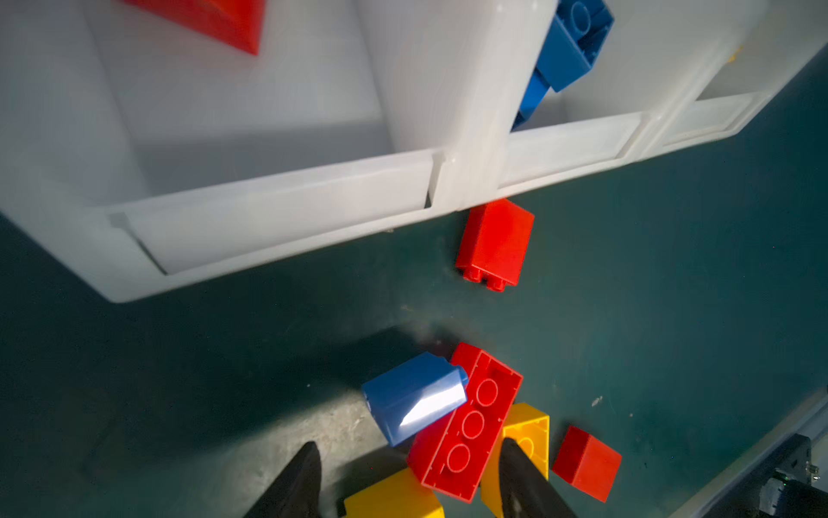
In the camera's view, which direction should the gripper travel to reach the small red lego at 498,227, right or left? Right
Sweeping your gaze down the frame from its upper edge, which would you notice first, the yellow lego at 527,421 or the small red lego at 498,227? The small red lego
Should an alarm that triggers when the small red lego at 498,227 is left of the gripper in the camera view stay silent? Yes
